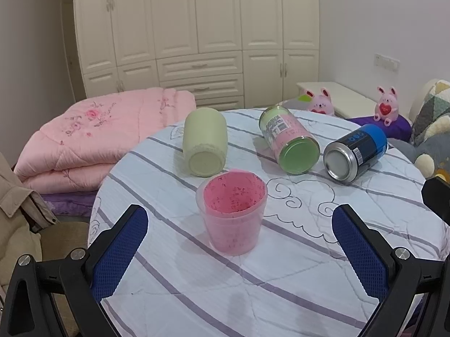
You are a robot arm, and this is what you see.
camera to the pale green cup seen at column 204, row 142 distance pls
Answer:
Approx. 12.5 in.
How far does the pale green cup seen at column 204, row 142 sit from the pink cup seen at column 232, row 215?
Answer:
Approx. 6.2 in.
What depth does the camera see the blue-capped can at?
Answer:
Approx. 10.8 in.
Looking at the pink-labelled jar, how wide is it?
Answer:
Approx. 2.5 in.
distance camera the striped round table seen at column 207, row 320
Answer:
Approx. 5.7 in.
